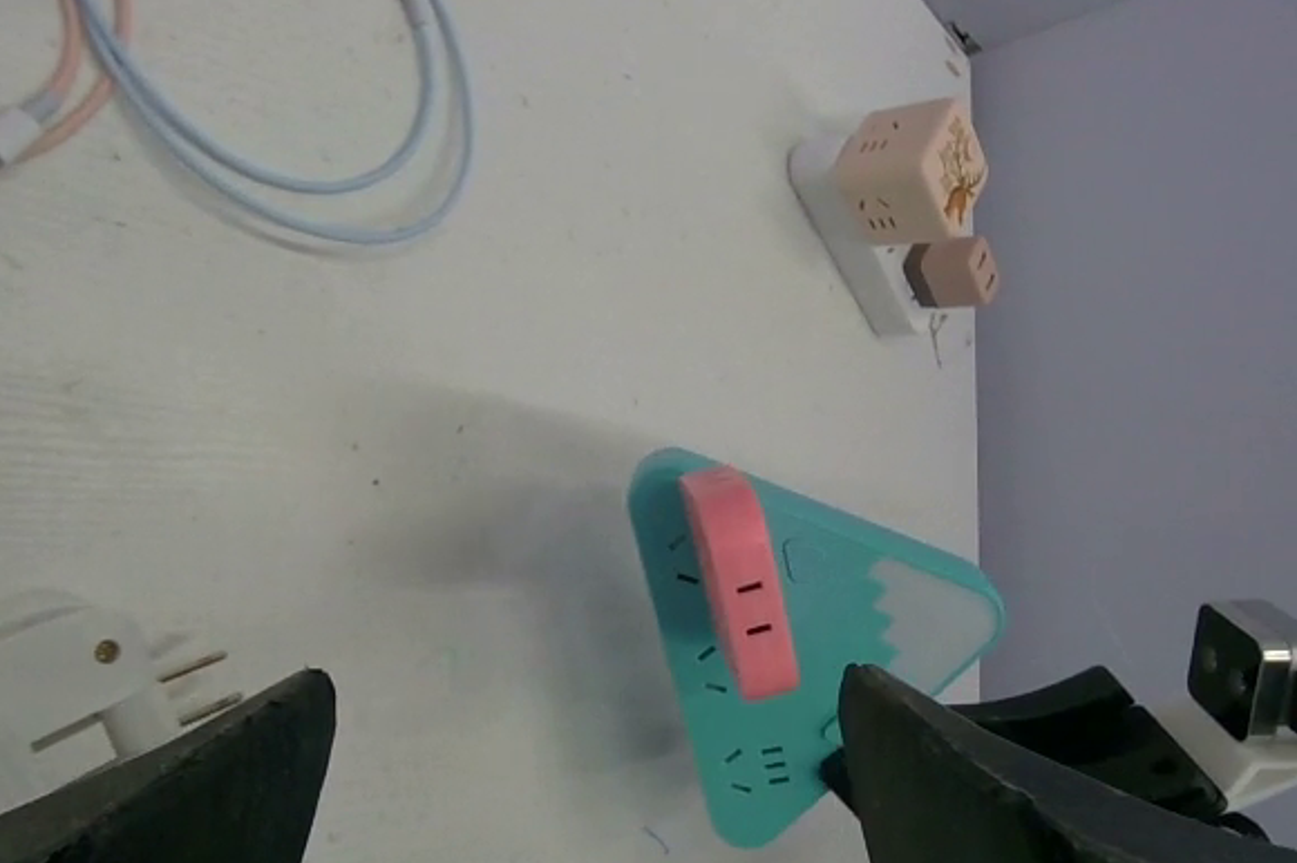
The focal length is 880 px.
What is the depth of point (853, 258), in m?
0.532
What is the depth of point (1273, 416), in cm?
66.3
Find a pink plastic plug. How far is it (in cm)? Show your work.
Pixel: (727, 530)
Edge pixels: (714, 467), (769, 695)
Apparent size = sqrt((769 - 714)**2 + (695 - 467)**2) = 235 px
Actual size ~ 6.6 cm
Distance = focal length * actual size / apparent size = 880 * 6.6 / 235 = 24.7 cm
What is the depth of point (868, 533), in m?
0.277
